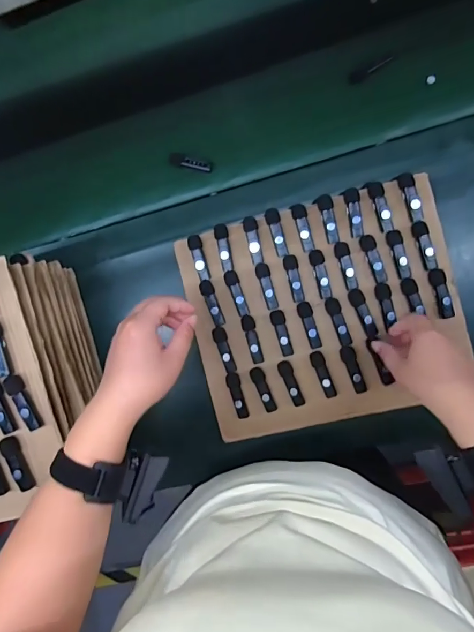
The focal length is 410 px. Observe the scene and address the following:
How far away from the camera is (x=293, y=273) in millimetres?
565

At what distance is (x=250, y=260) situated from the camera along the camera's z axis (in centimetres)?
56.7

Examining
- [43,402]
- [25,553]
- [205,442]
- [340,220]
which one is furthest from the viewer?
[205,442]

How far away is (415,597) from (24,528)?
29.4 centimetres

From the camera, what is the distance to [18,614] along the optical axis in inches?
12.41

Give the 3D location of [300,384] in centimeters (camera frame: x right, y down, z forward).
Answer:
(8.6, 9.2, 57.5)

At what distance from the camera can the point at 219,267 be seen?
57.1 cm

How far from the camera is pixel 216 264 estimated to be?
0.57 meters

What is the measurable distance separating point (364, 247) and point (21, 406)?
46.4cm

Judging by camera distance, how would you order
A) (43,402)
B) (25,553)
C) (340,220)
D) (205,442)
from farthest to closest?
(205,442) → (340,220) → (43,402) → (25,553)

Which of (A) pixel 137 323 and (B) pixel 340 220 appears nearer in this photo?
(A) pixel 137 323

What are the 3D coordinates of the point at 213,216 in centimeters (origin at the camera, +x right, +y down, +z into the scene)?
(-3.7, -15.2, 62.6)

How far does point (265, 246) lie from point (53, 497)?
38.4 centimetres

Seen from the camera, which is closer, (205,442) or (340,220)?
(340,220)

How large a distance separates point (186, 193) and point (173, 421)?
39.5 centimetres

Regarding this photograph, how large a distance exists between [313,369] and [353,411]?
79 mm

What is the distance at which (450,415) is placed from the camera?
0.43 m

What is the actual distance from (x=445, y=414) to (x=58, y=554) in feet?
1.26

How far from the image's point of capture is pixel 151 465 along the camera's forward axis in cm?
40.1

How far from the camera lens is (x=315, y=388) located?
0.58m

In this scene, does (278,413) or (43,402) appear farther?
(278,413)

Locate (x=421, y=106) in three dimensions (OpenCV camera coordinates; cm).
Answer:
(25.9, -29.6, 59.3)

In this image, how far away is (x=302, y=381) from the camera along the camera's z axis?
1.887ft
